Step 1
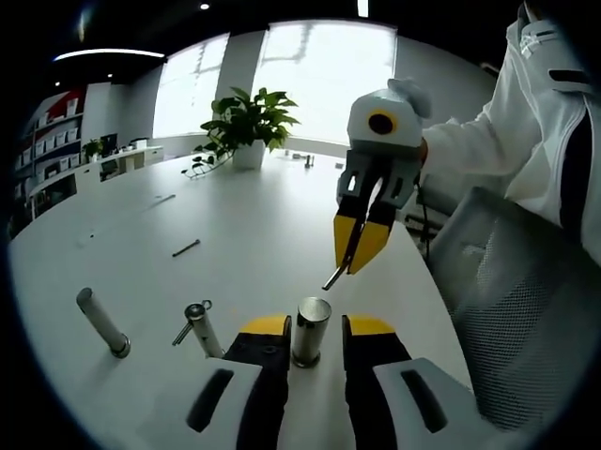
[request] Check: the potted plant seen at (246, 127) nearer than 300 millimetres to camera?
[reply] no
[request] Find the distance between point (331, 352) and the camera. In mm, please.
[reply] 148 millimetres
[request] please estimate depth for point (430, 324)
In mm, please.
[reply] 180 millimetres
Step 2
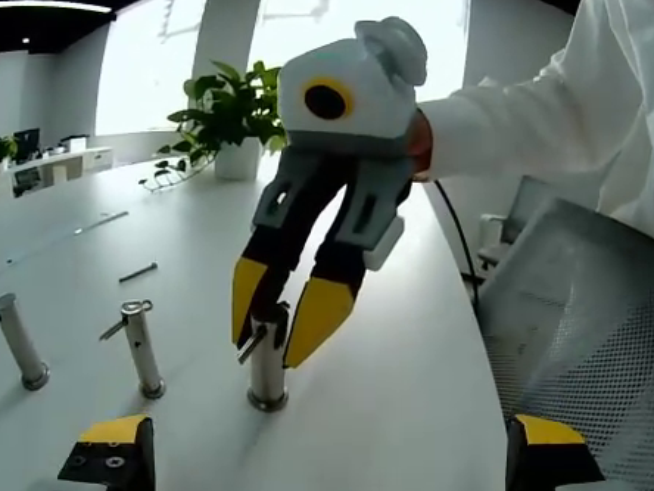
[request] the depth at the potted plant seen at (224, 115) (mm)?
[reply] 766 millimetres
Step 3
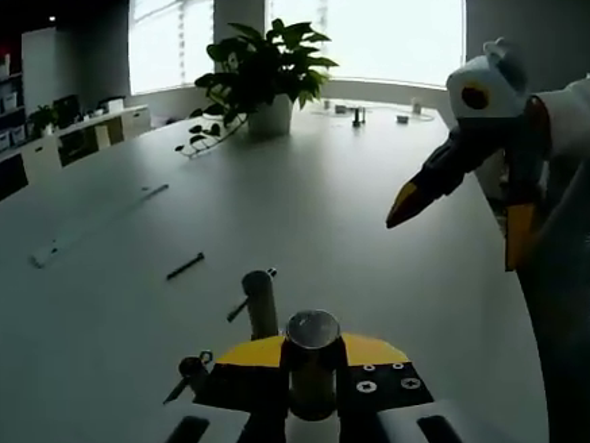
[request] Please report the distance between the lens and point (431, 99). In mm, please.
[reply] 1955 millimetres
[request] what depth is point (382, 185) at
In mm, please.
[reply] 485 millimetres
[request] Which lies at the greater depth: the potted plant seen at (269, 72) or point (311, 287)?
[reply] the potted plant seen at (269, 72)
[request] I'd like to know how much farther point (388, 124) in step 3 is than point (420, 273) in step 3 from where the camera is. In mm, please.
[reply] 750 millimetres
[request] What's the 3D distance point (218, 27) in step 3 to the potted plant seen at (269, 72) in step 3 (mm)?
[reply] 2409 millimetres
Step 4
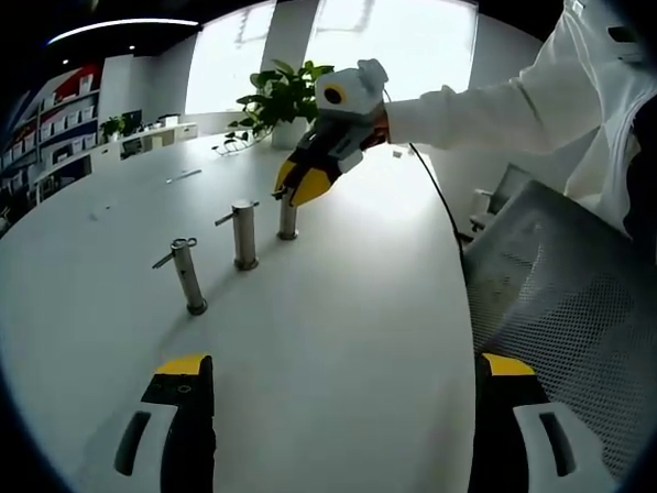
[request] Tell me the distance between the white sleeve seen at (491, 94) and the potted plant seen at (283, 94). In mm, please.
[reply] 714 millimetres
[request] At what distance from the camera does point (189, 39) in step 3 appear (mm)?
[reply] 2688 millimetres
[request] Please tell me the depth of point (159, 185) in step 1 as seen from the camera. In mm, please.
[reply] 484 millimetres
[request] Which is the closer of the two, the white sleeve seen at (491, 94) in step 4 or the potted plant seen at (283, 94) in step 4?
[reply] the white sleeve
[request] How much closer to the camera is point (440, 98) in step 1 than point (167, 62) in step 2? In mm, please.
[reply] 996 millimetres
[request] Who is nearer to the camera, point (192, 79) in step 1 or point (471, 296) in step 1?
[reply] point (471, 296) in step 1
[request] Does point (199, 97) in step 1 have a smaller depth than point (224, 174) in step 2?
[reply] no
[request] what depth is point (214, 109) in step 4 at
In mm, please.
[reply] 2859 millimetres
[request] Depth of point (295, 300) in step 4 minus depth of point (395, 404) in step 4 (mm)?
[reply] 73 millimetres
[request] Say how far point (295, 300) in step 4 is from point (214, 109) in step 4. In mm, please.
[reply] 3878 millimetres
